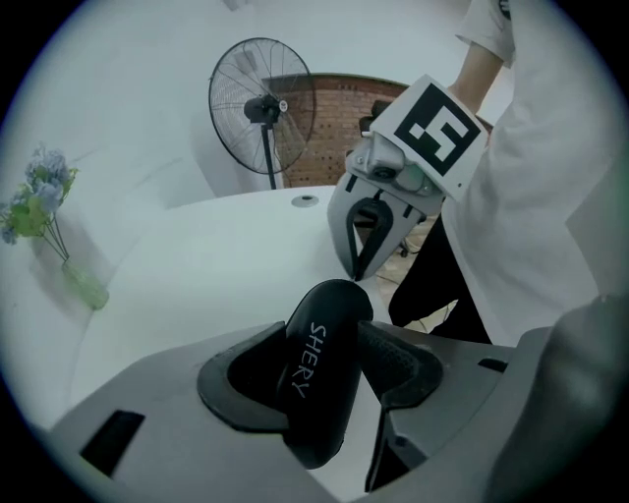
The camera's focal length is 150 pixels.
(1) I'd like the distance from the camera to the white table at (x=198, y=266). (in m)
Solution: Somewhere near 0.210 metres.
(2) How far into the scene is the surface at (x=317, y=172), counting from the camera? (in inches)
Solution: 63.0 inches, roughly.
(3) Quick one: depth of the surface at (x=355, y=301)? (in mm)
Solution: Maybe 111 millimetres.
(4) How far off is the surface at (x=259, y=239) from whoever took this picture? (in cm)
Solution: Maybe 25.2 centimetres.
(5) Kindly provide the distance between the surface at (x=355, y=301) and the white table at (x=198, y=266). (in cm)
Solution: Somewhere around 25.2 centimetres.
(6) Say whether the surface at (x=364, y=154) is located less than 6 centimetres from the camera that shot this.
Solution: no
